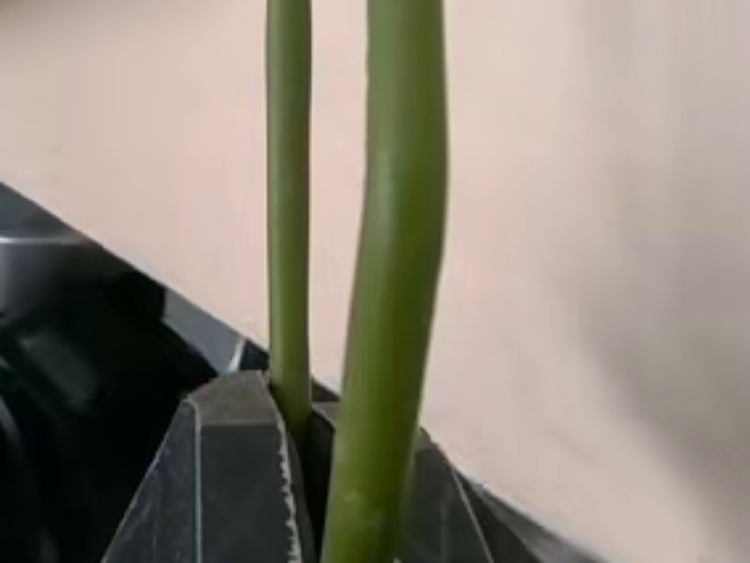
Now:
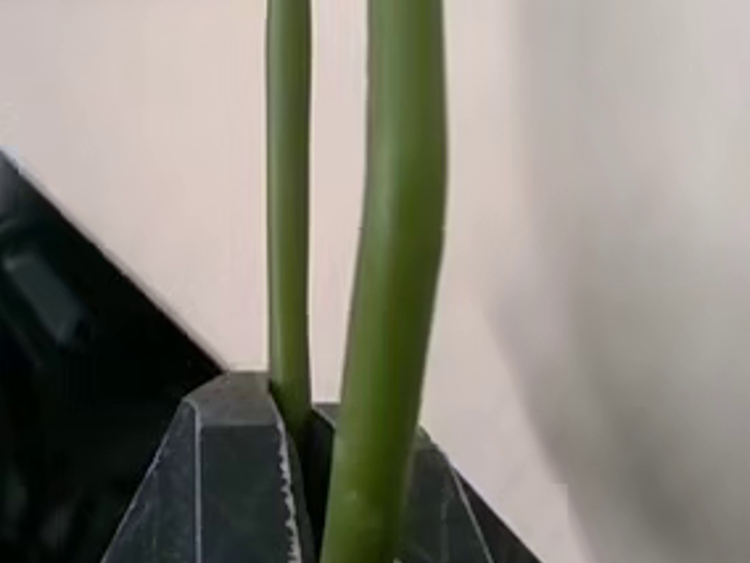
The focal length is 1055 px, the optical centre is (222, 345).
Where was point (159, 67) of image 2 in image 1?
[171, 89]
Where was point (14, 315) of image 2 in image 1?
[35, 387]
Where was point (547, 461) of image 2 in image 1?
[556, 353]
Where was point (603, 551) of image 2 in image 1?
[615, 422]
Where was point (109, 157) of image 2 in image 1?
[130, 180]
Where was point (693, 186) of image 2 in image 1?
[646, 86]
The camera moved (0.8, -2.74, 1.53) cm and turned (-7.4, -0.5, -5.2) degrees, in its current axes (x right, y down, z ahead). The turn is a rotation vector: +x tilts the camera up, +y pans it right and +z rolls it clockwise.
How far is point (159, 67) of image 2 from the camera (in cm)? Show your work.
Match in image 1: (171, 89)
Lens distortion: small
Corrected for the turn = (171, 89) rotated by (7.4, 0.5, 5.2) degrees = (209, -64)
Disparity in y = -64 − 67 = -131 px
Pixels from centre = -64 − 345 = -409 px
Depth = (focal length × move down − pixels from centre × move ahead) ÷ disparity = (1055 × (-2.74) − (-409) × 1.53) ÷ (-131) = (-2890.7 − (-625.77)) ÷ (-131) = -2264.93 ÷ (-131) = 17.3 cm
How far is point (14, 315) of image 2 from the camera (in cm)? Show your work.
Match in image 1: (35, 387)
Lens distortion: small
Corrected for the turn = (35, 387) rotated by (7.4, 0.5, 5.2) degrees = (47, 234)
Disparity in y = 234 − 315 = -81 px
Pixels from centre = 234 − 345 = -111 px
Depth = (focal length × move down − pixels from centre × move ahead) ÷ disparity = (1055 × (-2.74) − (-111) × 1.53) ÷ (-81) = (-2890.7 − (-169.83)) ÷ (-81) = -2720.87 ÷ (-81) = 33.6 cm
